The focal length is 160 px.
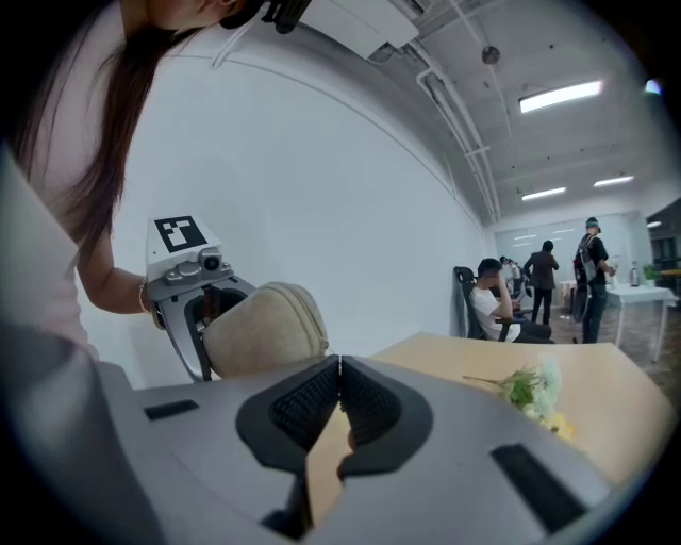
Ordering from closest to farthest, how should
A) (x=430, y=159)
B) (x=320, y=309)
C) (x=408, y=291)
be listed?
(x=320, y=309) < (x=408, y=291) < (x=430, y=159)

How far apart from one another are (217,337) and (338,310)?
48.8 cm

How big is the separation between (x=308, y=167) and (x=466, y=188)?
360.8 cm

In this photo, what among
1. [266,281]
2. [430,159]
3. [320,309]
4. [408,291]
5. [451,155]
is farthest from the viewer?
[451,155]

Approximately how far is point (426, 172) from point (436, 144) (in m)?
1.373

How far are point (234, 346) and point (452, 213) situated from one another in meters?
2.210

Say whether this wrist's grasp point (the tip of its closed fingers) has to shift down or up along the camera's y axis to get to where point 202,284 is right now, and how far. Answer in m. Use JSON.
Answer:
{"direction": "up", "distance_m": 0.041}

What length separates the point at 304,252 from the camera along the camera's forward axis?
0.514m

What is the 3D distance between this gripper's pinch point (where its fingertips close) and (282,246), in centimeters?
42.7

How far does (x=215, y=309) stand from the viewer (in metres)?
0.164

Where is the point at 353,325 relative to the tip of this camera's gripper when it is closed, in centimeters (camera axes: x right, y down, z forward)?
(5.1, 14.7, 50.3)

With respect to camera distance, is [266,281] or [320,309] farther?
[320,309]

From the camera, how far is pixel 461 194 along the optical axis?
2.154 metres

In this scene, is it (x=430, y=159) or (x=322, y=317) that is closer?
(x=322, y=317)

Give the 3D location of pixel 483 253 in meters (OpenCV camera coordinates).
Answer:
(3.256, -0.461, 3.003)

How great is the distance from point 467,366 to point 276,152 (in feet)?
3.300

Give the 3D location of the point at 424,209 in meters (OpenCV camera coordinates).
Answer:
(0.630, -0.501, 1.119)

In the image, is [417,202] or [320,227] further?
[417,202]

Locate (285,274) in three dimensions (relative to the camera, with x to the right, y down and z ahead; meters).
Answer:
(-0.171, 0.001, 0.470)

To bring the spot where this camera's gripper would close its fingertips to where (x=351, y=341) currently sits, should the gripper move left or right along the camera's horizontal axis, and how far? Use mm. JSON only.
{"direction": "right", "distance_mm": 42}

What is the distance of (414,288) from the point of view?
2.963 ft

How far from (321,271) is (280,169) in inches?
15.25

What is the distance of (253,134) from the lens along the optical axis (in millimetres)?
421

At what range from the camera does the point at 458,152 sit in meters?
2.019

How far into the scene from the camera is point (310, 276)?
0.519m

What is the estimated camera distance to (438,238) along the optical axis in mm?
1234

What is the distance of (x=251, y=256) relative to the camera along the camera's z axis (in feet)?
1.360
